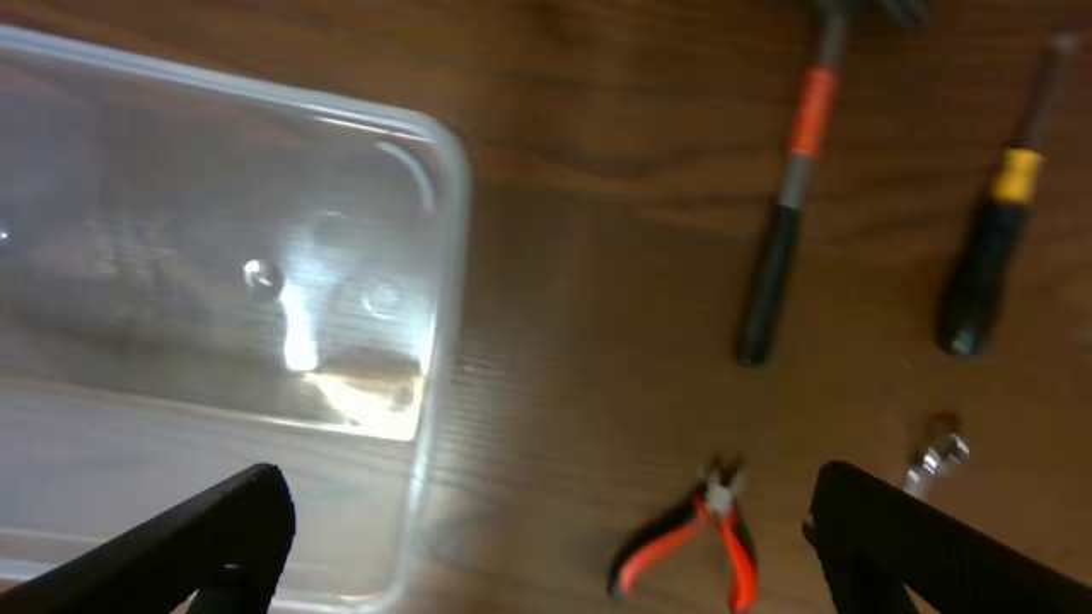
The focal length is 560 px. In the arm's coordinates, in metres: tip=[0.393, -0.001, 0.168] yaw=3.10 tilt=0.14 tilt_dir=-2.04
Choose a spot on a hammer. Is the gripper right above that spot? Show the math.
Hammer: pixel (772, 289)
Where the gripper would land: (520, 266)
Offset right in the picture ≈ 0.121 m
Offset up in the picture ≈ -0.009 m
Picture right, in the arm's axes = (cos(yaw), sin(yaw)) = (cos(3.10), sin(3.10)) = (-0.999, 0.042)
Picture up, in the arm's axes = (-sin(yaw), cos(yaw)) = (-0.042, -0.999)
Move = offset right × picture right + offset up × picture up = 0.121 × (-0.999, 0.042) + (-0.009) × (-0.042, -0.999) = (-0.121, 0.014) m
New position = tip + move = (0.393, -0.001) + (-0.121, 0.014) = (0.272, 0.013) m
Distance to move = √((-0.121)² + 0.014²) = 0.122 m
Lined up (within 0.02 m)? 0.122 ≥ 0.02, so no
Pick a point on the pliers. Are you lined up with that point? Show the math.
Pliers: pixel (710, 505)
Where the gripper would land: (520, 266)
Offset right in the picture ≈ 0.106 m
Offset up in the picture ≈ -0.135 m
Picture right, in the arm's axes = (cos(yaw), sin(yaw)) = (cos(3.10), sin(3.10)) = (-0.999, 0.042)
Picture up, in the arm's axes = (-sin(yaw), cos(yaw)) = (-0.042, -0.999)
Move = offset right × picture right + offset up × picture up = 0.106 × (-0.999, 0.042) + (-0.135) × (-0.042, -0.999) = (-0.100, 0.139) m
New position = tip + move = (0.393, -0.001) + (-0.100, 0.139) = (0.293, 0.138) m
Distance to move = √((-0.100)² + 0.139²) = 0.171 m
Lined up (within 0.02 m)? 0.171 ≥ 0.02, so no
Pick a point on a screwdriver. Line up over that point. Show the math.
Screwdriver: pixel (976, 287)
Where the gripper would land: (520, 266)
Offset right in the picture ≈ 0.218 m
Offset up in the picture ≈ -0.006 m
Picture right, in the arm's axes = (cos(yaw), sin(yaw)) = (cos(3.10), sin(3.10)) = (-0.999, 0.042)
Picture up, in the arm's axes = (-sin(yaw), cos(yaw)) = (-0.042, -0.999)
Move = offset right × picture right + offset up × picture up = 0.218 × (-0.999, 0.042) + (-0.006) × (-0.042, -0.999) = (-0.218, 0.015) m
New position = tip + move = (0.393, -0.001) + (-0.218, 0.015) = (0.175, 0.014) m
Distance to move = √((-0.218)² + 0.015²) = 0.219 m
Lined up to begin with (within 0.02 m)? 0.219 ≥ 0.02, so no
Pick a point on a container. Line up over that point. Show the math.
Container: pixel (232, 210)
Where the gripper would land: (520, 266)
Offset right in the picture ≈ -0.133 m
Offset up in the picture ≈ 0.027 m
Picture right, in the arm's axes = (cos(yaw), sin(yaw)) = (cos(3.10), sin(3.10)) = (-0.999, 0.042)
Picture up, in the arm's axes = (-sin(yaw), cos(yaw)) = (-0.042, -0.999)
Move = offset right × picture right + offset up × picture up = -0.133 × (-0.999, 0.042) + 0.027 × (-0.042, -0.999) = (0.132, -0.033) m
New position = tip + move = (0.393, -0.001) + (0.132, -0.033) = (0.525, -0.034) m
Distance to move = √(0.132² + (-0.033)²) = 0.136 m
Lined up to begin with (within 0.02 m)? 0.136 ≥ 0.02, so no
